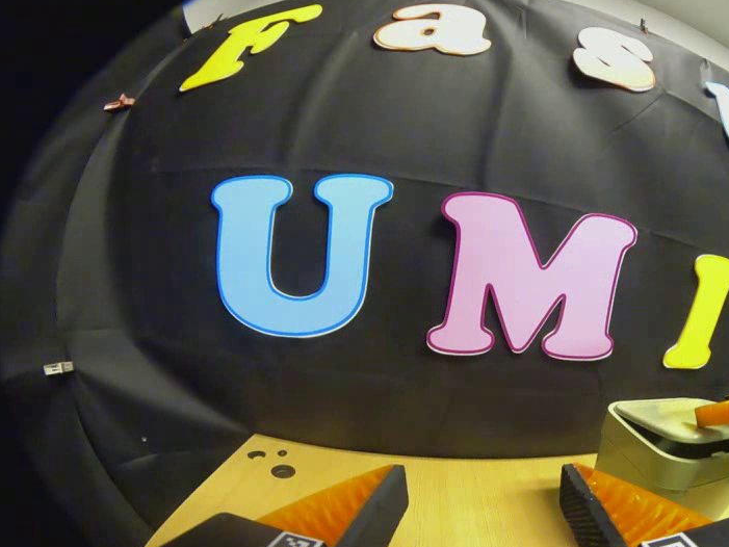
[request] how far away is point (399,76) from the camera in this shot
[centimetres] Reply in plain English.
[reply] Point (399,76) sits about 53.2 cm away.
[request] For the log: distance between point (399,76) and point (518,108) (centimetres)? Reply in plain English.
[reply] The distance is about 23.0 cm.
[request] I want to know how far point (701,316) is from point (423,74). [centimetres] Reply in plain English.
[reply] About 81.8 cm.
